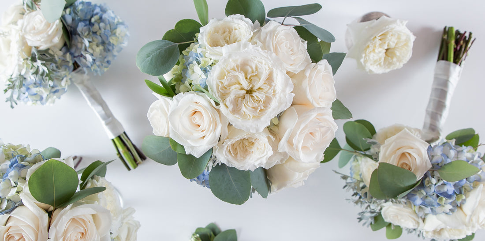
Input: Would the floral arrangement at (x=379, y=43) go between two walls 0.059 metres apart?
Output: No.
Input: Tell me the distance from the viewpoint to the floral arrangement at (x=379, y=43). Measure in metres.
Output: Maybe 0.551 metres.
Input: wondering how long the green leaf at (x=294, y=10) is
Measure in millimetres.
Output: It's 66 millimetres long.
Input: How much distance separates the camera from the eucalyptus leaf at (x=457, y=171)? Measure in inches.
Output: Its depth is about 18.1 inches.
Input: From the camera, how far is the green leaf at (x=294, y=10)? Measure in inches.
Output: About 17.1 inches.
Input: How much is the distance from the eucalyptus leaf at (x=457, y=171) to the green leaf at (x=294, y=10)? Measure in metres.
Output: Approximately 0.294 metres.
